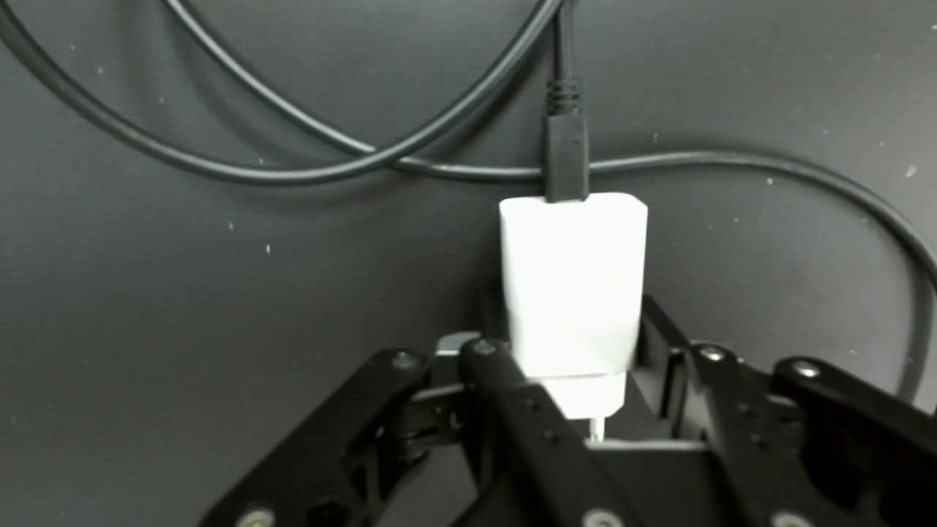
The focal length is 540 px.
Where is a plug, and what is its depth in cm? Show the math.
Position in the image: (575, 286)
Endpoints: (572, 200), (583, 418)
Size in pixels = sqrt((583 - 572)^2 + (418 - 200)^2) = 218 px
True size: about 6.5 cm
Distance = focal length * true size / size in pixels = 540 * 6.5 / 218 = 16.1 cm
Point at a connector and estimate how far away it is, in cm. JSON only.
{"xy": [566, 157], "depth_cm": 14.4}
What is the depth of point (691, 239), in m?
0.17
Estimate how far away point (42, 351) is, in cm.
18.5
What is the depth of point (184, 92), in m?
0.16
